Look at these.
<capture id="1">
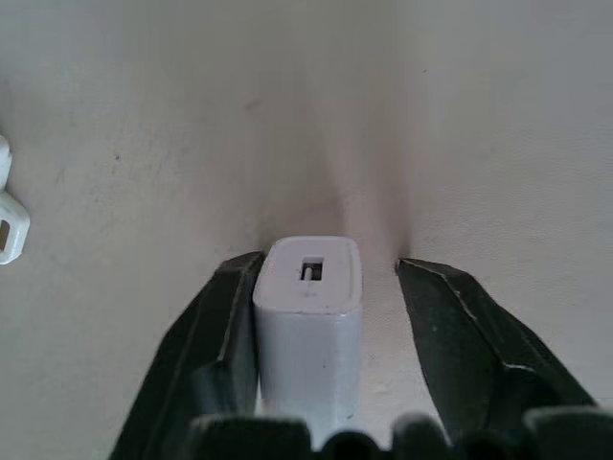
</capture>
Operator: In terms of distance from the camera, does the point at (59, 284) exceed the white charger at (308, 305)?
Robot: yes
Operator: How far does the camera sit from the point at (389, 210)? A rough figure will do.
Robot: ~103mm
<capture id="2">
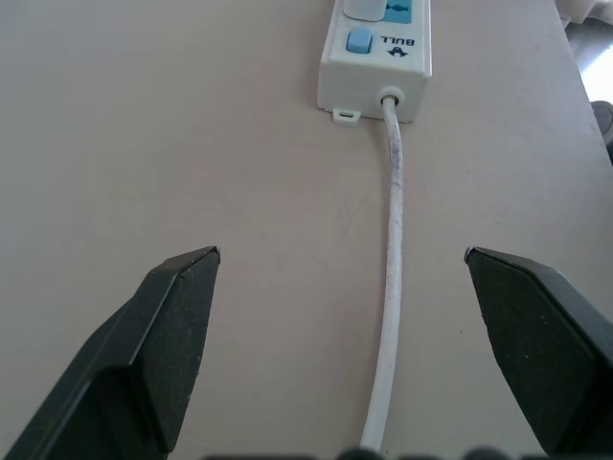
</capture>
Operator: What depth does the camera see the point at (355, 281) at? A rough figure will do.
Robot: ~163mm
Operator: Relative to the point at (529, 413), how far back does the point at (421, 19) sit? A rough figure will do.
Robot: ~136mm
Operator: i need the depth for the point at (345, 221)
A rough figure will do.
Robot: ~178mm
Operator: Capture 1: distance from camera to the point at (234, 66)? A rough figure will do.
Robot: ~95mm
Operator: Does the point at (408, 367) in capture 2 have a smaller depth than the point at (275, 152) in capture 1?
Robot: no
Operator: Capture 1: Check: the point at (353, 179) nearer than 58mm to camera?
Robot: no
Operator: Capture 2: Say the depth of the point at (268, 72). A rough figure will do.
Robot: ~233mm
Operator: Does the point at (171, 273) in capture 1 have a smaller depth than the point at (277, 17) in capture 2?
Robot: yes
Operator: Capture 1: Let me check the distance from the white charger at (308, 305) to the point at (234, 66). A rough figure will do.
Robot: ~63mm
